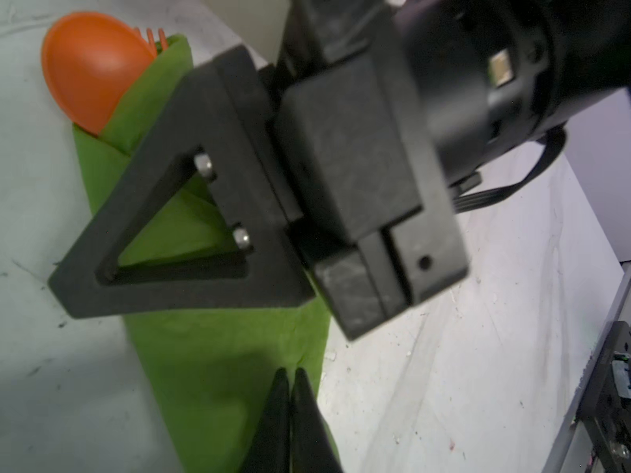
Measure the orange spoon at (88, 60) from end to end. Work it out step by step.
True size ≈ 3.8 cm
Endpoints: (57, 104), (119, 20)
Apparent size = √((119 - 57)² + (104 - 20)²) = 104 px
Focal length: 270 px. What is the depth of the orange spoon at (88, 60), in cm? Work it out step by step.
Depth = focal length · true size / apparent size = 270 · 3.8 / 104 = 9.9 cm
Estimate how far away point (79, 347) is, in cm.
9.1
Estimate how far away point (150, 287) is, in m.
0.083
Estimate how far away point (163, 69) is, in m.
0.111
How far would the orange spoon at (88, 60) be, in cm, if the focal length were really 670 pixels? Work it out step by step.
Depth = focal length · true size / apparent size = 670 · 3.8 / 104 = 24.5 cm
